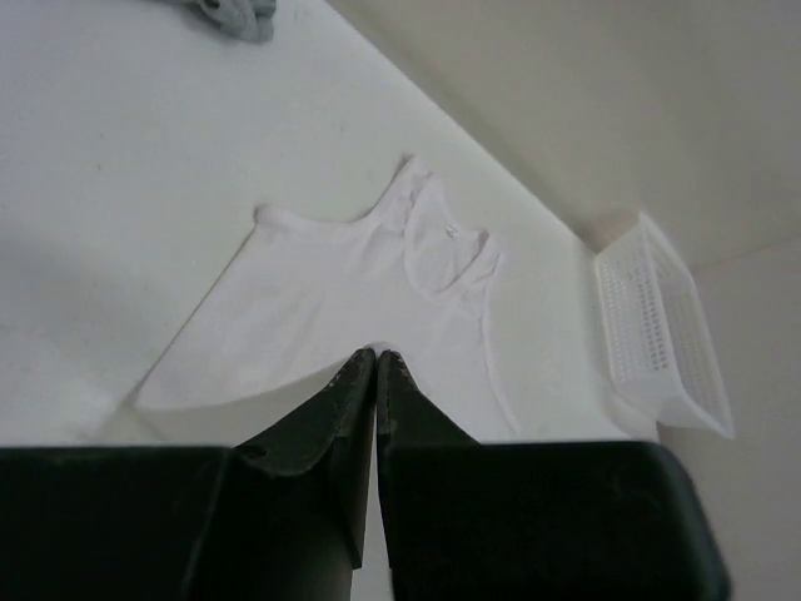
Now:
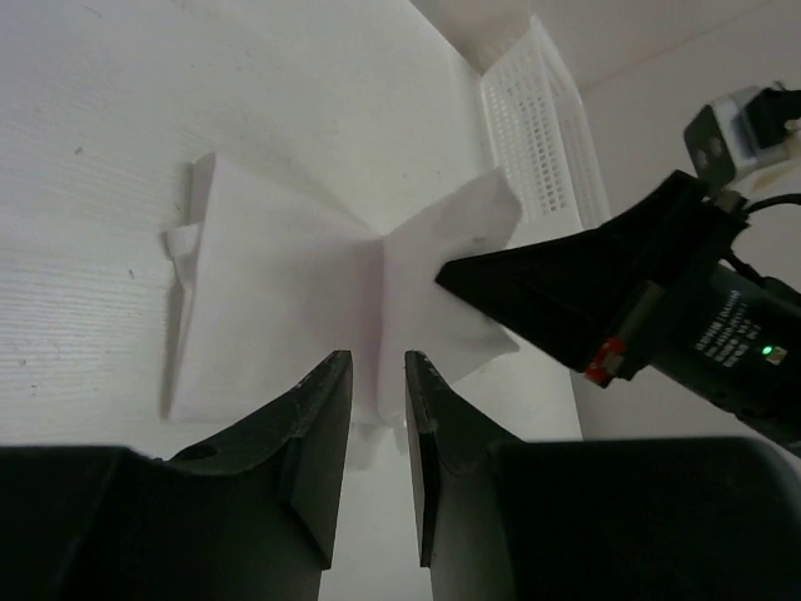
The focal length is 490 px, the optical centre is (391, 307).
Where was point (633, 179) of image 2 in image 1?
[748, 354]
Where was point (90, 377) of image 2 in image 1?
hidden
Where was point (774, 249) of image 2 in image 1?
out of view
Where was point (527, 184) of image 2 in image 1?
[633, 346]
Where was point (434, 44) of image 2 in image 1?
[556, 229]
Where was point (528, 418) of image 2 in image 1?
hidden
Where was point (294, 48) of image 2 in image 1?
[450, 230]
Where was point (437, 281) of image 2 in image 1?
moved
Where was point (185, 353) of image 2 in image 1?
hidden
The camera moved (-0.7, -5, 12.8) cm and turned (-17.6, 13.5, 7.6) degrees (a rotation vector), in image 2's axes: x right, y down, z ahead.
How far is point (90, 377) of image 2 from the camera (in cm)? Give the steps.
Same point in image 1: hidden, so can't triangulate
Depth ≈ 22.0 cm
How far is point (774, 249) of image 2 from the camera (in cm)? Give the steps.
Same point in image 1: out of view, so can't triangulate
Depth ≈ 67.9 cm
